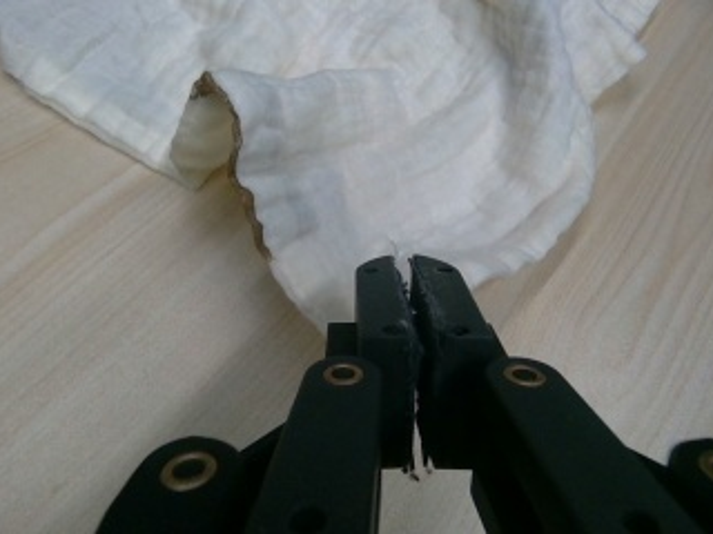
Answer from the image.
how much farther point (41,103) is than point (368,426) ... 0.105 m
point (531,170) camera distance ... 0.169 m
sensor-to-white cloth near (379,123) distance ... 0.167 m
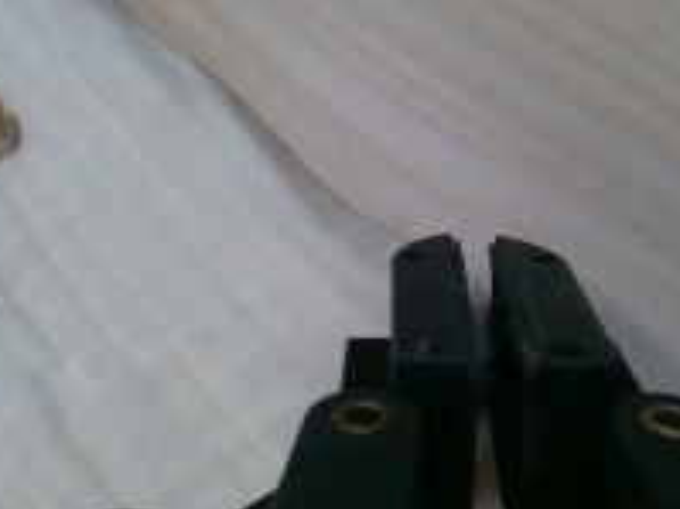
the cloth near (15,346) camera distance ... 0.133 m
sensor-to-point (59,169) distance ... 0.148 m
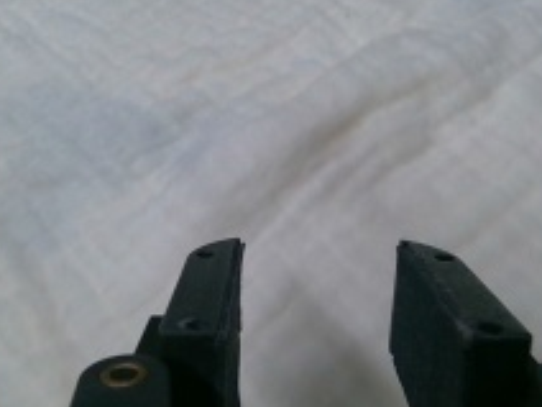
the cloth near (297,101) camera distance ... 0.171 m
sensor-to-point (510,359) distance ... 0.069 m
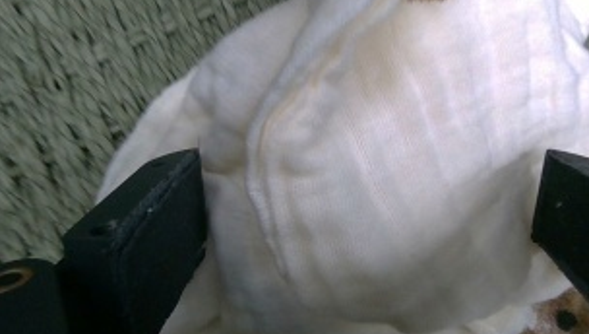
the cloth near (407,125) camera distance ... 0.084 m
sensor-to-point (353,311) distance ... 0.093 m
